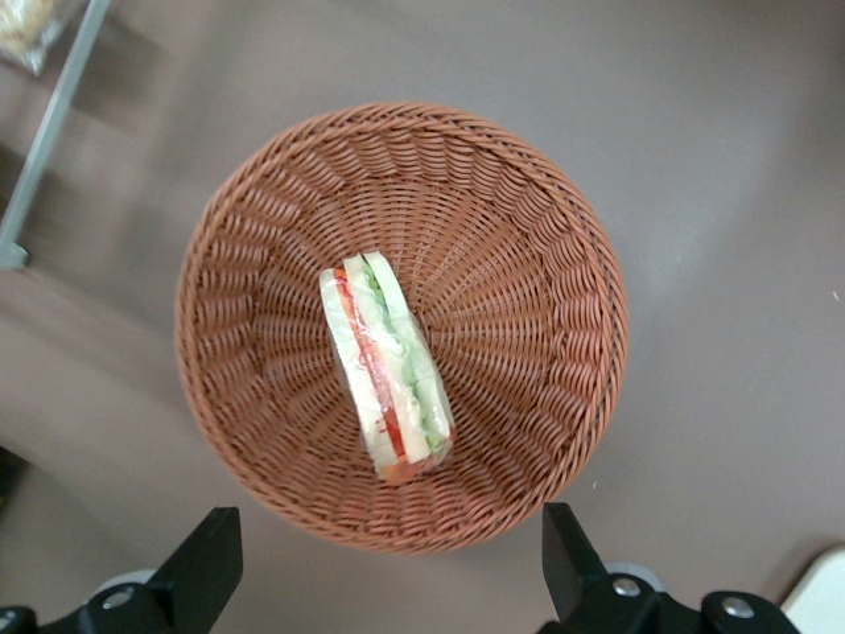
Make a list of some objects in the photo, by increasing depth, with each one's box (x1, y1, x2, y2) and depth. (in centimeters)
clear plastic food package: [320, 252, 454, 483]; 28.4 cm
brown wicker basket: [177, 103, 627, 552]; 36.5 cm

